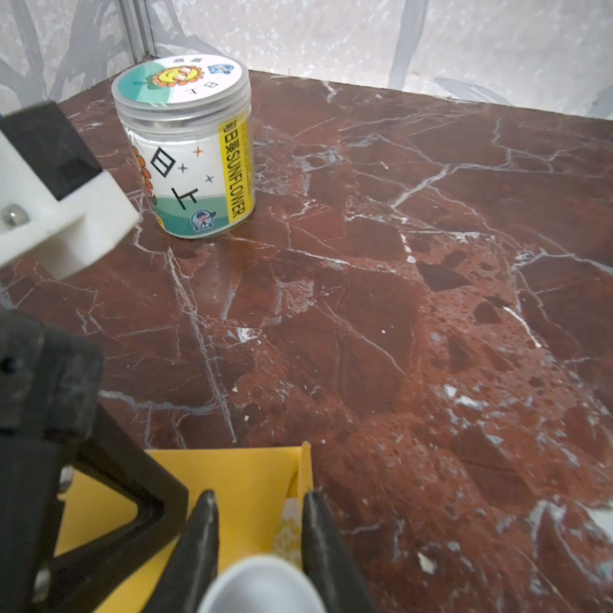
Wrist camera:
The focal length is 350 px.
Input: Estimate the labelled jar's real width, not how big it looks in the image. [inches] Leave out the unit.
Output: 3
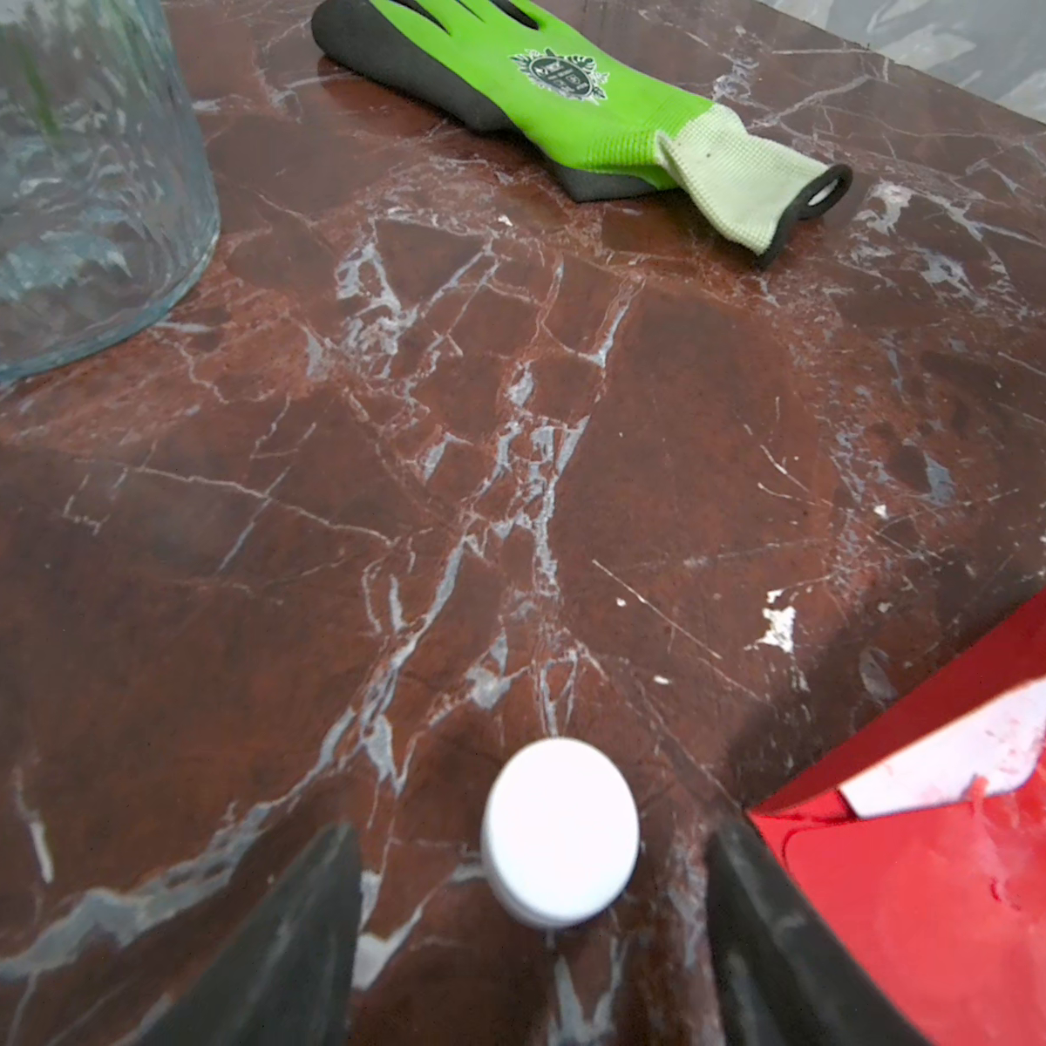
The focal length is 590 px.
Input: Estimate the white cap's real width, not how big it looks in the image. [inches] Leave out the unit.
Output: 1
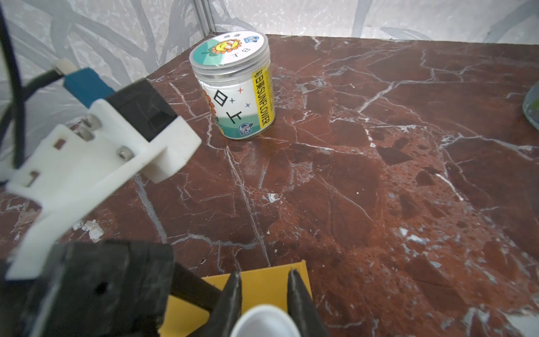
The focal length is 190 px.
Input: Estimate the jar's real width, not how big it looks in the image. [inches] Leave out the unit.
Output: 3
